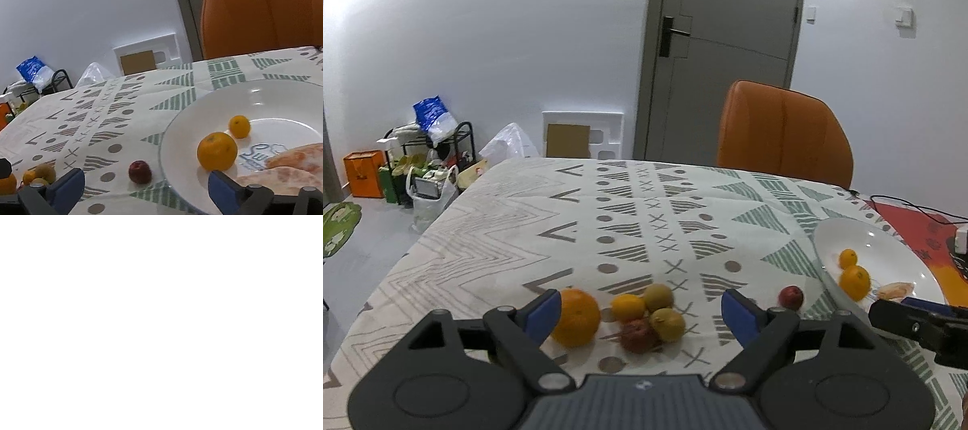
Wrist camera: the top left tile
A grasp on the lone red fruit at pixel x=140, y=171 requires a jaw opening of about 25 millimetres.
